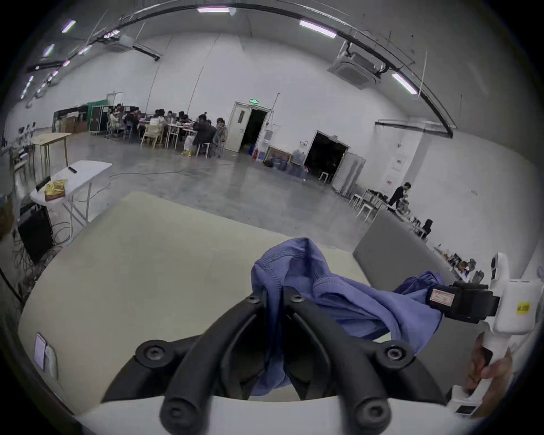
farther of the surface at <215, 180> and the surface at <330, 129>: the surface at <330, 129>
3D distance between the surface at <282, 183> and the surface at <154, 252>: 419 centimeters
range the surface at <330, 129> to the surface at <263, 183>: 428 centimeters
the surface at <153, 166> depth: 265 centimeters
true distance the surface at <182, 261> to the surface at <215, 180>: 271 centimeters
